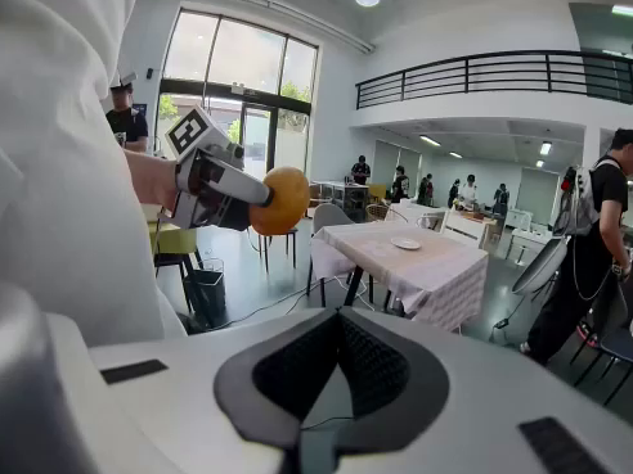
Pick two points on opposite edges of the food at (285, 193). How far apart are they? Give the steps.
Real size ~ 9.1 cm
Edge pixels: (266, 236), (297, 168)
Size in pixels = sqrt((297 - 266)**2 + (236 - 168)**2) = 75 px
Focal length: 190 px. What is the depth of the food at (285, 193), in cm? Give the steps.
Depth = focal length * real size / size in pixels = 190 * 9.1 / 75 = 23.1 cm
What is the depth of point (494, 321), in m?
1.499
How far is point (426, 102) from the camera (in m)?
3.565
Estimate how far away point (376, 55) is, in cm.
452.3
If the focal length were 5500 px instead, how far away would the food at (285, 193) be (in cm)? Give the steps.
Depth = focal length * real size / size in pixels = 5500 * 9.1 / 75 = 667.3 cm
